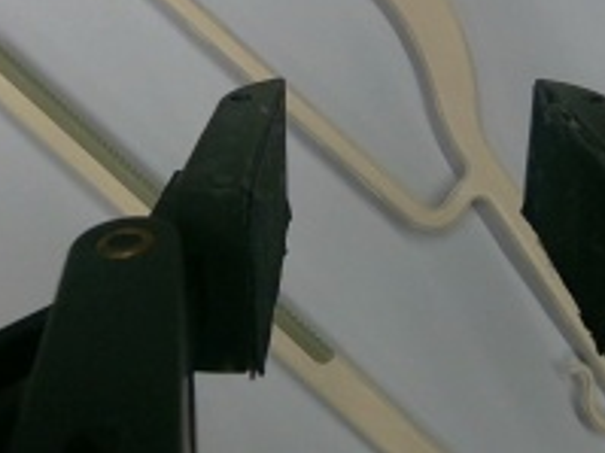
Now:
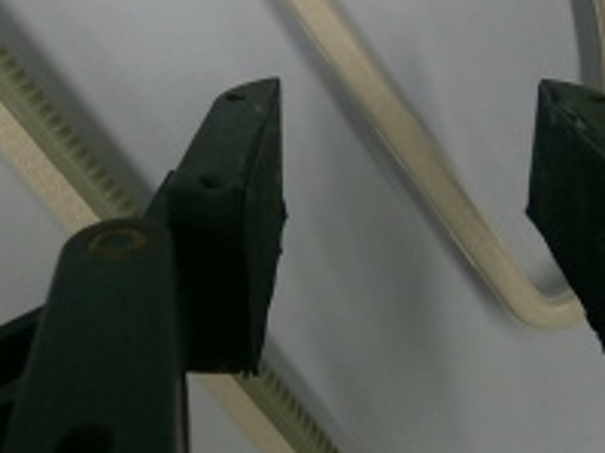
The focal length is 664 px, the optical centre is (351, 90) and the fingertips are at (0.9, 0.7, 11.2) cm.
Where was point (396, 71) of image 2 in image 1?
[320, 105]
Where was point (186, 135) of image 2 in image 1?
[188, 138]
